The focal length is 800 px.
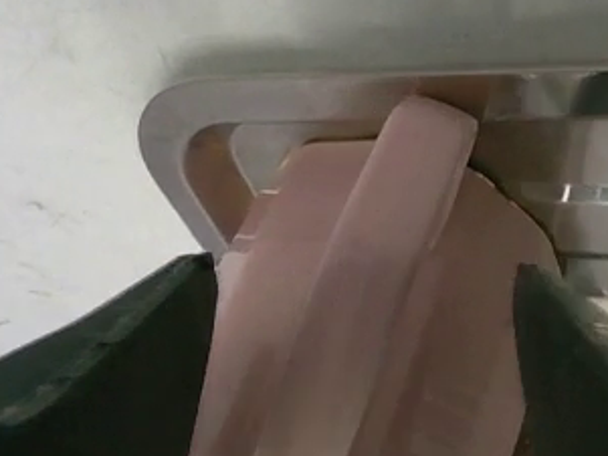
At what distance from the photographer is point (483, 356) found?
0.527 ft

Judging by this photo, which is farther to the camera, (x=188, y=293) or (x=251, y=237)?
(x=251, y=237)

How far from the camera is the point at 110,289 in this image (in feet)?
1.027

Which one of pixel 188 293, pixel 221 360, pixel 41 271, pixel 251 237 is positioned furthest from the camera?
pixel 41 271

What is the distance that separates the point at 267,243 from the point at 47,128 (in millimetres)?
98

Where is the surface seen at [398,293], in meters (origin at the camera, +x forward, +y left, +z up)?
(0.136, -0.016, -0.011)

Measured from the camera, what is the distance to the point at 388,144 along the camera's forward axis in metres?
0.145

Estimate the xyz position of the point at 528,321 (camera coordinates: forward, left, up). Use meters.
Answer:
(0.126, -0.036, -0.015)

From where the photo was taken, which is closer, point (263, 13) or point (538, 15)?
point (538, 15)

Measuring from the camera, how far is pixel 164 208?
250 millimetres

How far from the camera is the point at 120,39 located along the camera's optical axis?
195 millimetres

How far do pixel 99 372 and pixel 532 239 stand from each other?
113 mm

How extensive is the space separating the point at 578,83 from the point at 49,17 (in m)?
0.129

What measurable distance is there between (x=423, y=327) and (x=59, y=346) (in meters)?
0.072

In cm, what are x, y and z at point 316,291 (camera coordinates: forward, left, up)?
(13.9, -0.2, -1.1)

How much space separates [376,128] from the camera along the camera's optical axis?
0.177 metres

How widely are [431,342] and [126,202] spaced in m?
0.134

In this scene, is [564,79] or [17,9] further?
[17,9]

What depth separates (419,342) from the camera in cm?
15.1

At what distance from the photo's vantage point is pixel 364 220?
14.1cm

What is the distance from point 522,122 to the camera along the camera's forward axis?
0.162m

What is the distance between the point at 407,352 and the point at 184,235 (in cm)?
12.6

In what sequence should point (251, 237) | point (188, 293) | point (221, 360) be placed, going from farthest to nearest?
point (251, 237)
point (221, 360)
point (188, 293)
